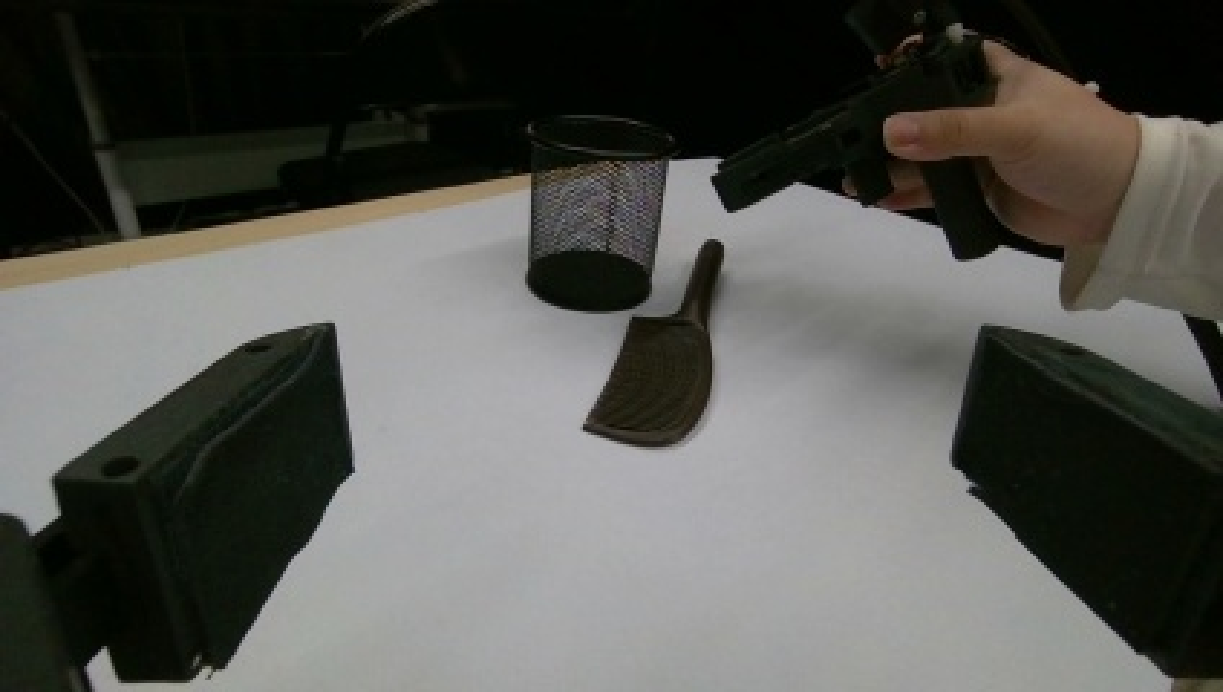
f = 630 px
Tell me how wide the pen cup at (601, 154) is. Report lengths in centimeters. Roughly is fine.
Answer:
About 8 cm across.
